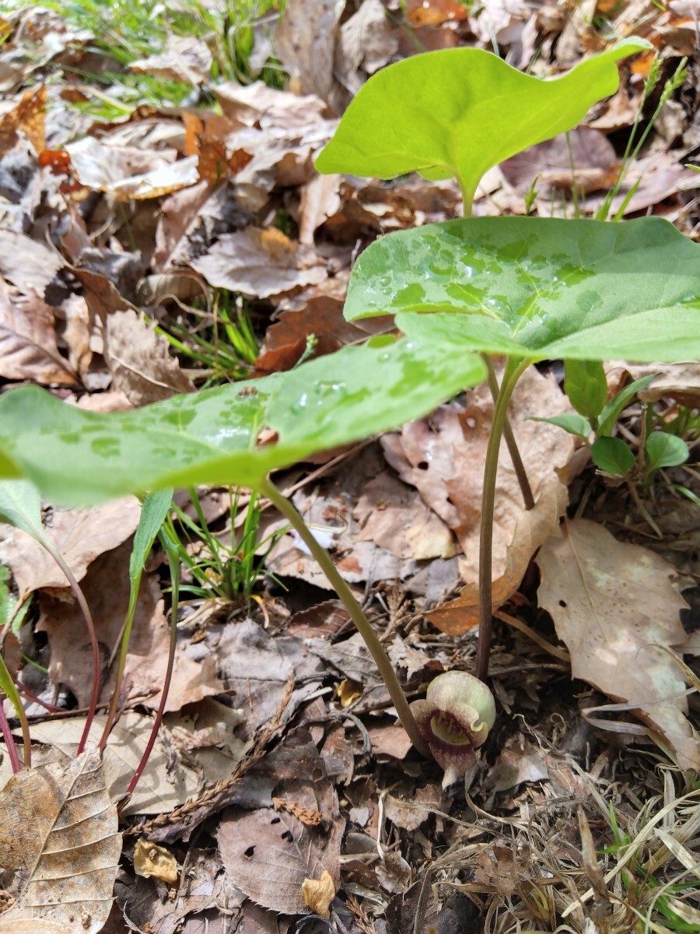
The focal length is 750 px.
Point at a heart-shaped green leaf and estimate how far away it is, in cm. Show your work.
Location: (462, 113)
Edges: (319, 155), (649, 46)
Apparent size = √((649 - 319)² + (155 - 46)²) = 348 px
Actual size ≈ 9.5 cm
Distance from the camera = focal length × actual size / apparent size = 750 × 9.5 / 348 = 20.5 cm
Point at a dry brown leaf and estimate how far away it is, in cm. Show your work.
Location: (462, 462)
Edges: (434, 509), (557, 386)
Apparent size = √((557 - 434)² + (509 - 386)²) = 174 px
Actual size ≈ 6.5 cm
Distance from the camera = focal length × actual size / apparent size = 750 × 6.5 / 174 = 28.0 cm
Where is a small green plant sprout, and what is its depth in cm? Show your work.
Location: (606, 419)
Edges: (565, 377), (675, 466)
Apparent size = √((675 - 565)² + (466 - 377)²) = 141 px
Actual size ≈ 4.5 cm
Distance from the camera = focal length × actual size / apparent size = 750 × 4.5 / 141 = 23.9 cm
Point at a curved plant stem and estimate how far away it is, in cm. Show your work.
Location: (488, 512)
Edges: (477, 677), (508, 360)
Apparent size = √((508 - 477)² + (677 - 360)²) = 319 px
Actual size ≈ 8.6 cm
Distance from the camera = focal length × actual size / apparent size = 750 × 8.6 / 319 = 20.2 cm
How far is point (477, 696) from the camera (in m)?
0.202
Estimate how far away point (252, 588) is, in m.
0.275
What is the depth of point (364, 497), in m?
0.298
